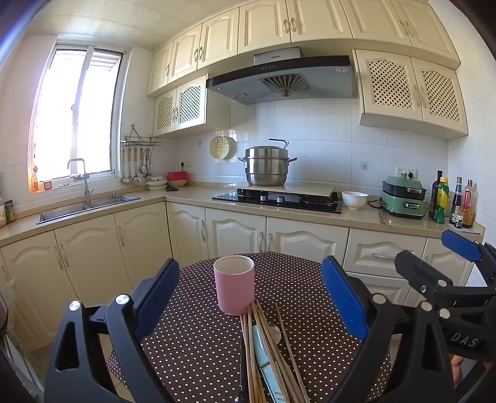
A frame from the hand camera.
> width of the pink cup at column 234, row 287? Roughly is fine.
8 centimeters, roughly.
